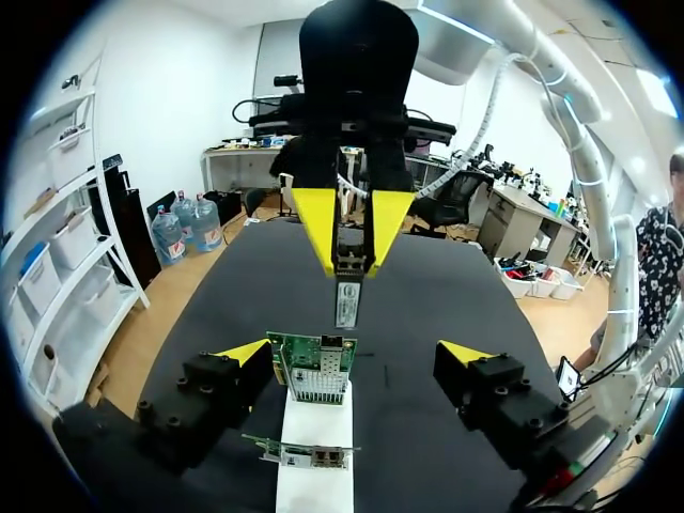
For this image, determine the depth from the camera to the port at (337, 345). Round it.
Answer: 15 cm
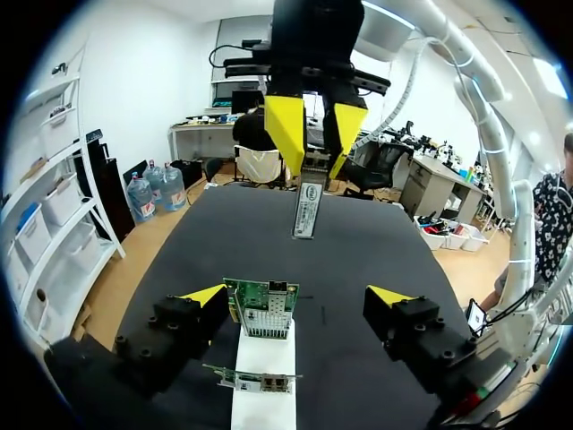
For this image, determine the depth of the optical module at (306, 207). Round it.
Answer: 11 cm
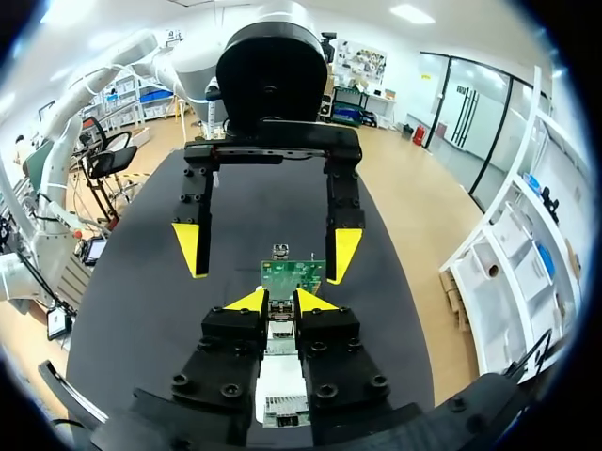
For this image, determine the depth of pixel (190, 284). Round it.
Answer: 30 cm
